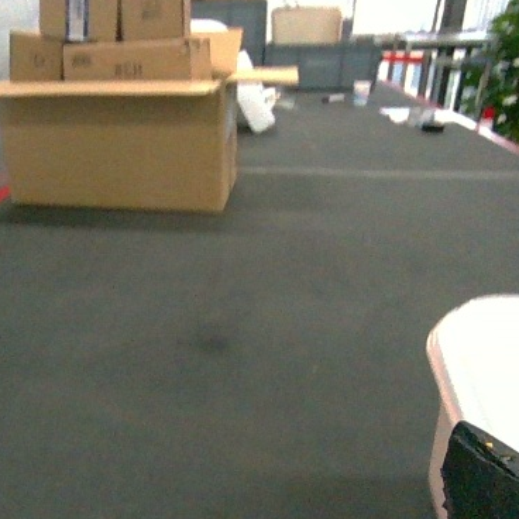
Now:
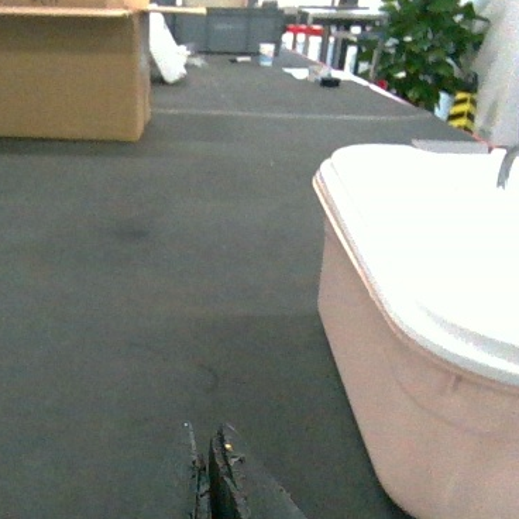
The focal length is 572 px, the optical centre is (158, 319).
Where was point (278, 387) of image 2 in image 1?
out of view
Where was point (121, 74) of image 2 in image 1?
[207, 146]
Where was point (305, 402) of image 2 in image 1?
out of view
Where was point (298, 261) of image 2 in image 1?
[400, 390]
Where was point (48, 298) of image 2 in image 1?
[117, 435]
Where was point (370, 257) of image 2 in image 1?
out of view
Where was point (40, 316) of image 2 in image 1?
[106, 463]
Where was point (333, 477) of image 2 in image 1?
out of view
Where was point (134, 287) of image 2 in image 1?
[212, 423]
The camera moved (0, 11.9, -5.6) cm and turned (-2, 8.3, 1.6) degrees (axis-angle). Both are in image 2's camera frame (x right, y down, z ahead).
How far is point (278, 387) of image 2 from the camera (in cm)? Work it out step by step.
Match in image 1: out of view, so can't triangulate
Estimated depth: about 47.3 cm
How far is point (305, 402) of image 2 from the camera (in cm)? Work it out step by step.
Match in image 1: out of view, so can't triangulate
Estimated depth: about 45.6 cm
